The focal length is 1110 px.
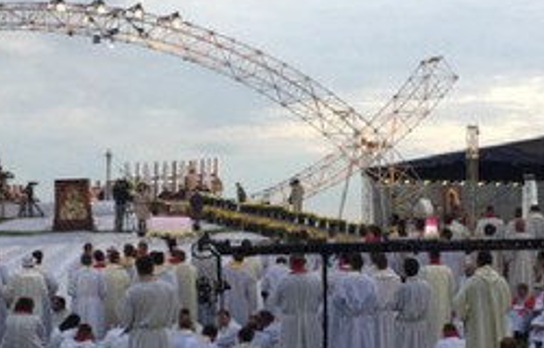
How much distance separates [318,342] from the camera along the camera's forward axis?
15.6 metres

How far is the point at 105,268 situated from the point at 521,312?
24.3 ft

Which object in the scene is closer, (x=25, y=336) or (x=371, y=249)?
(x=371, y=249)

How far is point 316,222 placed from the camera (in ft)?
128

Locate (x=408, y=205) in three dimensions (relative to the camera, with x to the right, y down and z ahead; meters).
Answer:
(4.74, 1.11, 38.92)

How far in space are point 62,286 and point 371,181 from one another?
17209 mm

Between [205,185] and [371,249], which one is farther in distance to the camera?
[205,185]

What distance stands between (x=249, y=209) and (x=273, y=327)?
2222cm

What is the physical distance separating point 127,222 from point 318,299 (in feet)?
69.8

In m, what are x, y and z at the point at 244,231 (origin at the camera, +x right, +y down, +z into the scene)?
(-0.88, 1.87, 35.85)

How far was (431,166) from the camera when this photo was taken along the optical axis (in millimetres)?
37677

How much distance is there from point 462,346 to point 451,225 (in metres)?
7.74

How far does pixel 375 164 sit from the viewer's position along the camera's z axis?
46849mm

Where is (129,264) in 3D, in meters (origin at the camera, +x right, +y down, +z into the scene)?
(-2.54, 1.61, 19.82)

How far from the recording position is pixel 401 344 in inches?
591

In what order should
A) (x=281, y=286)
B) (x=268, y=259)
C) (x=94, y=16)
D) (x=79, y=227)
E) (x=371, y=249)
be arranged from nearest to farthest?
(x=371, y=249)
(x=281, y=286)
(x=268, y=259)
(x=79, y=227)
(x=94, y=16)

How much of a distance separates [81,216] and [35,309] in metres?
17.7

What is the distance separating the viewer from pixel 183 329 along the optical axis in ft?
54.7

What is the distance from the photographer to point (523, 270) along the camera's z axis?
22574mm

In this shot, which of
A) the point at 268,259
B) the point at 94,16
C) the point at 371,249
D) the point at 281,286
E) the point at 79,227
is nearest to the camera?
the point at 371,249

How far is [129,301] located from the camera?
40.3 feet

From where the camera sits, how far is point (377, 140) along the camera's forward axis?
4888 centimetres
